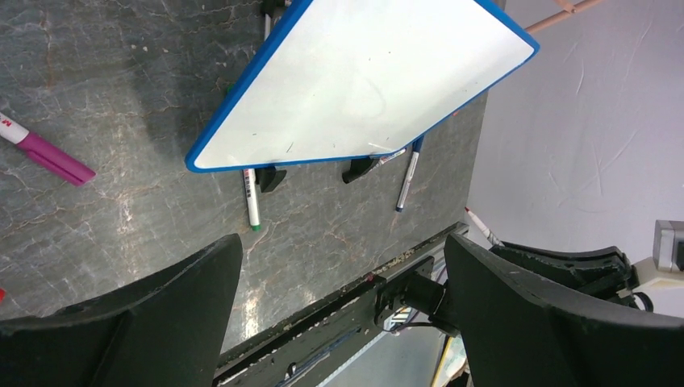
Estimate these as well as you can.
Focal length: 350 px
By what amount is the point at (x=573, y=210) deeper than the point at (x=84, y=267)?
48.7 cm, approximately.
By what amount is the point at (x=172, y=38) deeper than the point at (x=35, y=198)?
3.6 cm, approximately.
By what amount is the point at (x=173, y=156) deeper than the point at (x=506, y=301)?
18.1 cm, approximately.
